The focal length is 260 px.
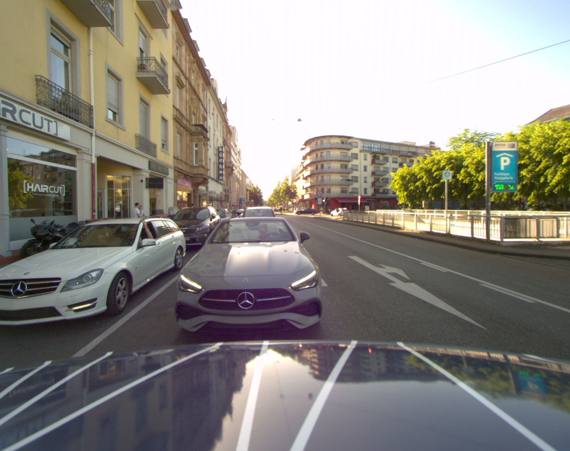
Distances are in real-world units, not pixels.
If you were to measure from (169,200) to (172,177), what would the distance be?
1.80 meters

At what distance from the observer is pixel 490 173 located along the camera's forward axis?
10748mm

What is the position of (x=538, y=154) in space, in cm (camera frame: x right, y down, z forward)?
(1755, -501, 1925)

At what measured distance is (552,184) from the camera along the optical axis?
18.3m

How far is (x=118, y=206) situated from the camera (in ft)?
48.9

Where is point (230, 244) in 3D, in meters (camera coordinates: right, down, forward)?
(-1.14, 0.39, 5.37)

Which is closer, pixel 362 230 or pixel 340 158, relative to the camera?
pixel 362 230

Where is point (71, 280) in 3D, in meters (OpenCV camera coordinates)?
(-2.91, 0.74, 3.38)

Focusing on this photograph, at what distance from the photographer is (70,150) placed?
27.8 feet

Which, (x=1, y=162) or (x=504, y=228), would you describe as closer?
(x=1, y=162)

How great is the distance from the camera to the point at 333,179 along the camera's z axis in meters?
61.5

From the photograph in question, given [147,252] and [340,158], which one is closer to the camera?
[147,252]

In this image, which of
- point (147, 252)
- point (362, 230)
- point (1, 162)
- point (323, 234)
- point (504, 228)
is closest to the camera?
point (147, 252)

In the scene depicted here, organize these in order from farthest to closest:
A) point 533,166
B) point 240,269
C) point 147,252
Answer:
point 533,166, point 147,252, point 240,269

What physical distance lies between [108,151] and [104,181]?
9.26 feet

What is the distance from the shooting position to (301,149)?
74.3m

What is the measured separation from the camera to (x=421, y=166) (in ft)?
102

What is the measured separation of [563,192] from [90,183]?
28067mm

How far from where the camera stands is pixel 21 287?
313 centimetres

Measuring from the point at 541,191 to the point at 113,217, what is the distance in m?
28.2

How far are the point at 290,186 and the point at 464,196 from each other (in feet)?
180

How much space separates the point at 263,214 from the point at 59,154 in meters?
7.85

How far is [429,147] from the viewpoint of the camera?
7607cm
